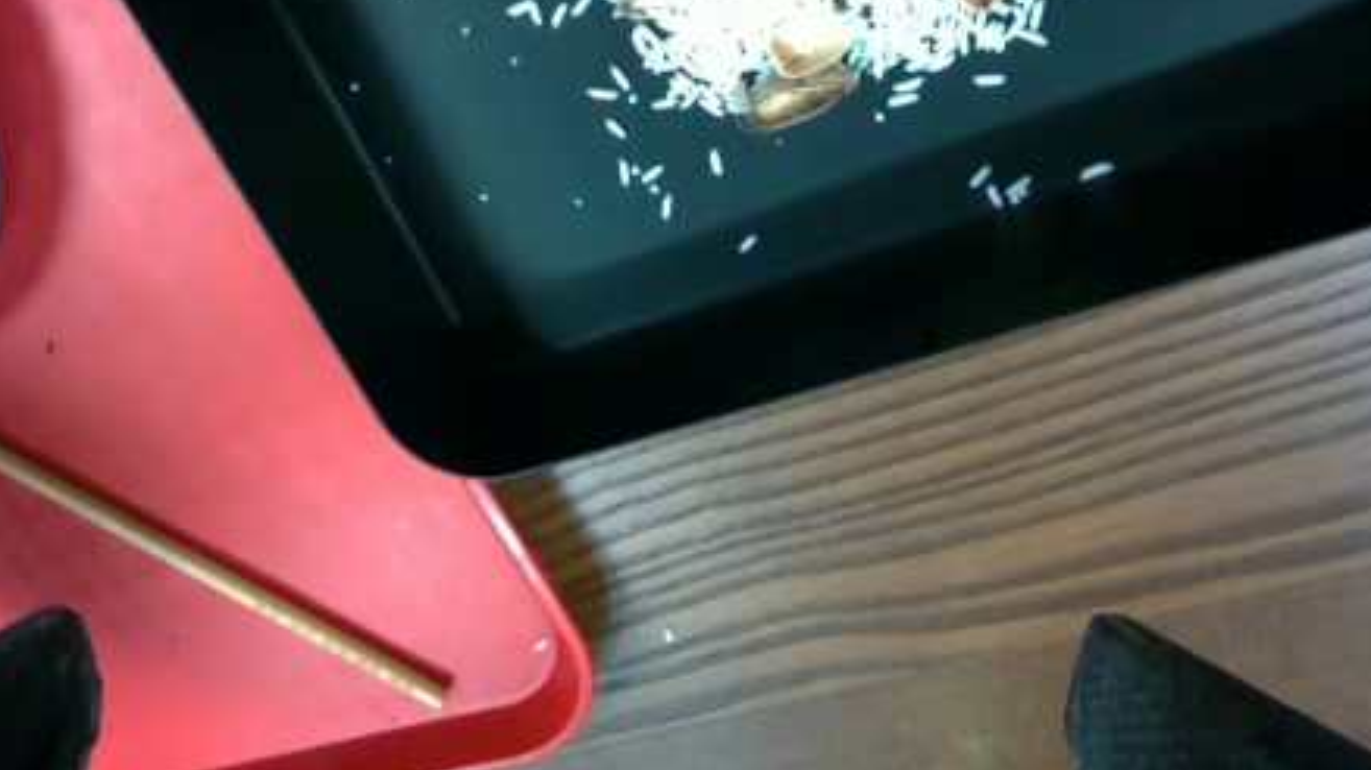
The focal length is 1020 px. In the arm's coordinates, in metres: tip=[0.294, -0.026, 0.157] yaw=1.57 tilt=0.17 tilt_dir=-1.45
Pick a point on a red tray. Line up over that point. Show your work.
Red tray: at (142, 364)
Going straight down, the gripper lands at: (703, 139)
Error right in the picture ≈ -0.166 m
Error up in the picture ≈ -0.081 m
Picture right, in the arm's axes = (cos(yaw), sin(yaw)) = (cos(1.57), sin(1.57)) = (0.001, 1.000)
Picture up, in the arm's axes = (-sin(yaw), cos(yaw)) = (-1.000, 0.001)
Move = error right × picture right + error up × picture up = -0.166 × (0.001, 1.000) + (-0.081) × (-1.000, 0.001) = (0.081, -0.166) m
Target = tip + move = (0.294, -0.026) + (0.081, -0.166) = (0.375, -0.192) m
Distance to move = √(0.081² + (-0.166)²) = 0.185 m
Lined up before moving (within 0.02 m)? 0.185 ≥ 0.02, so no
